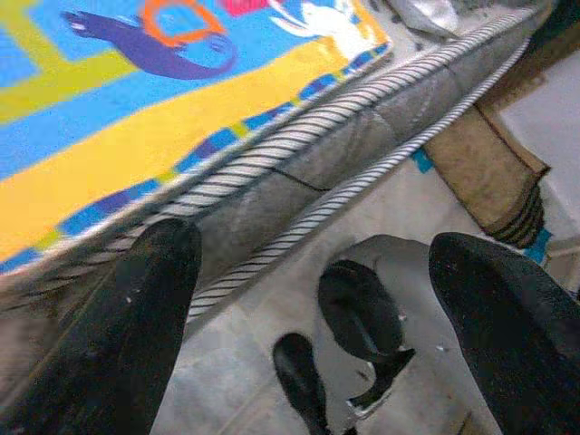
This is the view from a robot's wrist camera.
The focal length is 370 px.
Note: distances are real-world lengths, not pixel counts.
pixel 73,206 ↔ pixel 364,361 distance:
0.288 m
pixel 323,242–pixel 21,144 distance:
0.633 m
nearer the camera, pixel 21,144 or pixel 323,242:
Pixel 21,144
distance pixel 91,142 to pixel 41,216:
0.023 m
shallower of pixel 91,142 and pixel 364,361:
Pixel 91,142
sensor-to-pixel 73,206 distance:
0.089 m
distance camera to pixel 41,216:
0.086 m
